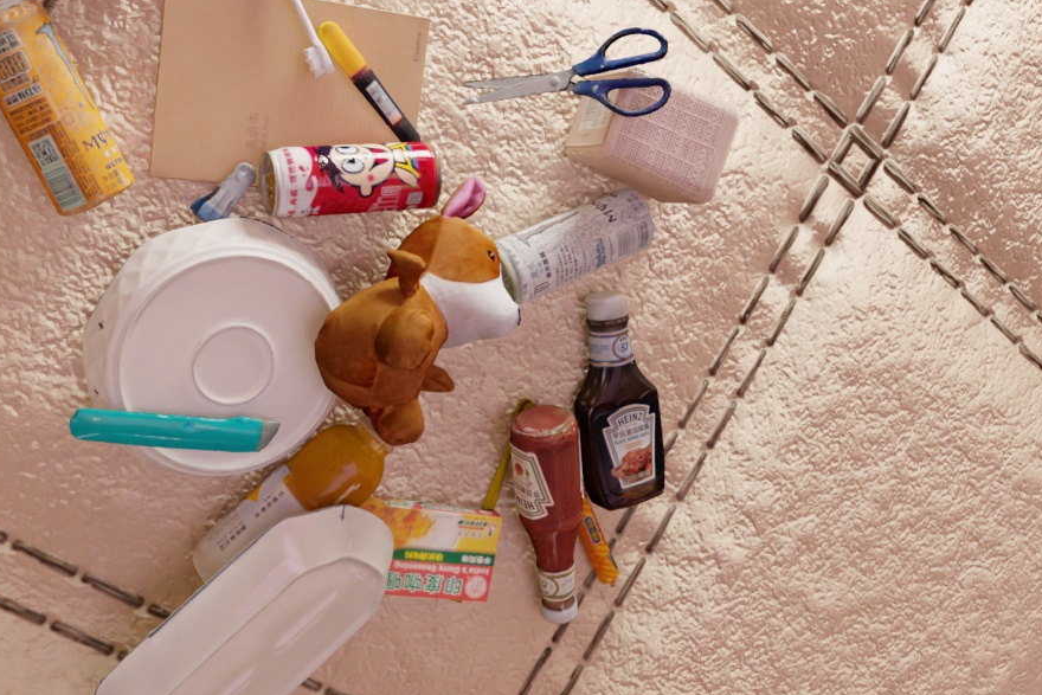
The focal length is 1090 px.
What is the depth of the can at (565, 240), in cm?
93.1
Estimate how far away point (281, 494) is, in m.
0.81
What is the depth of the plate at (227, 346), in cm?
81.9
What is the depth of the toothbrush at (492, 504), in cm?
96.0
